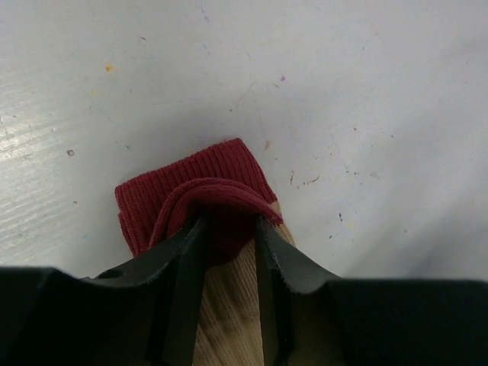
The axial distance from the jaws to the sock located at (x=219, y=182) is 1.2 cm.
